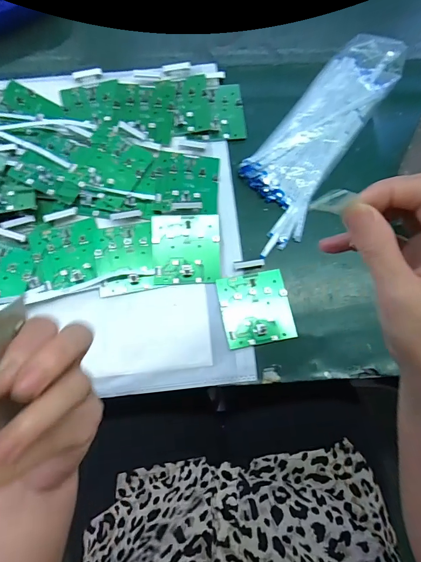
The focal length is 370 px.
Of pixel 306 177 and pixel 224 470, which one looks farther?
pixel 306 177

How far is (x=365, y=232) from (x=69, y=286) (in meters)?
0.316

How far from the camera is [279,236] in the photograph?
43.5cm

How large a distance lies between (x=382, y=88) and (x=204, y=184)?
27.2 centimetres

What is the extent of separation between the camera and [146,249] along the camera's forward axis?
422mm

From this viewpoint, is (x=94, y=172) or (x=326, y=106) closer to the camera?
(x=94, y=172)

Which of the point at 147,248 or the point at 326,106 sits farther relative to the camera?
the point at 326,106

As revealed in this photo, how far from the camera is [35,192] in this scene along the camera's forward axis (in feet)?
1.365

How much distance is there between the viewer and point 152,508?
393 mm

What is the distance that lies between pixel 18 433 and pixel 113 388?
0.744 feet

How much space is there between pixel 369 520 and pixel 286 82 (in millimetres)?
543

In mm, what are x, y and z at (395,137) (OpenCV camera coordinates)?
(243, -188, 486)

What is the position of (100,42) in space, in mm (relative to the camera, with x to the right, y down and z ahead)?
(-156, -335, 522)

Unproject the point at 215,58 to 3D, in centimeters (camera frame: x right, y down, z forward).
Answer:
(0.6, -31.1, 51.6)

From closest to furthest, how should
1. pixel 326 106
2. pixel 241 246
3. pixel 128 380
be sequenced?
pixel 128 380 → pixel 241 246 → pixel 326 106

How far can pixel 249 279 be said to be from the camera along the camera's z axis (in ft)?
1.380

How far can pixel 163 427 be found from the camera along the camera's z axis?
570 millimetres

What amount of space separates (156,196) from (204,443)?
0.368 meters

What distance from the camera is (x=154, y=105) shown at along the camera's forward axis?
464 mm

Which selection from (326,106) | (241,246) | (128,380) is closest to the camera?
(128,380)

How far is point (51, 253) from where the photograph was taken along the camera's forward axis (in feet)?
1.360

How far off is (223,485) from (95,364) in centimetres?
17.9

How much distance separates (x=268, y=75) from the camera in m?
0.504
